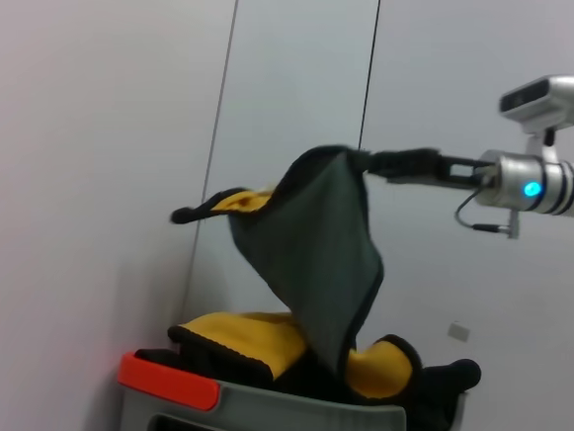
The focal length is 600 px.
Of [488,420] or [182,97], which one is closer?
[182,97]

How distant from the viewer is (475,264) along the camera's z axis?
91.4 centimetres

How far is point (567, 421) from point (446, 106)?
19.53 inches

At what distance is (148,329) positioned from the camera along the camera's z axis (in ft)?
1.956

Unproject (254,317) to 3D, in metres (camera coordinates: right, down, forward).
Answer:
(-0.032, 0.099, 0.581)

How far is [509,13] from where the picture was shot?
0.972 meters

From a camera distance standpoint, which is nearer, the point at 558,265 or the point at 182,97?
the point at 182,97

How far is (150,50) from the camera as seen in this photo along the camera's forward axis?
58.4cm

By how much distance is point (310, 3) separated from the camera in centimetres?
85.4

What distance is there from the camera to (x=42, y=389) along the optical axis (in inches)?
19.41

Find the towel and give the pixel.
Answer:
(323, 252)

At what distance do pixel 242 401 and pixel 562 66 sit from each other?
74.0 centimetres

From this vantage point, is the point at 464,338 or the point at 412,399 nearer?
the point at 412,399

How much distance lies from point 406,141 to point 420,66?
13.1 cm

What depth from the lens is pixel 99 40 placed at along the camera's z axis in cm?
53.0

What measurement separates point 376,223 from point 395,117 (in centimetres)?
18.3

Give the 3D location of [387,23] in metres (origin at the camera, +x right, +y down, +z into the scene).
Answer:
(0.174, -0.333, 1.051)

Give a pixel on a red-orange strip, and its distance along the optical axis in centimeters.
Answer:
(167, 382), 49.6 centimeters

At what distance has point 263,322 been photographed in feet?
1.849
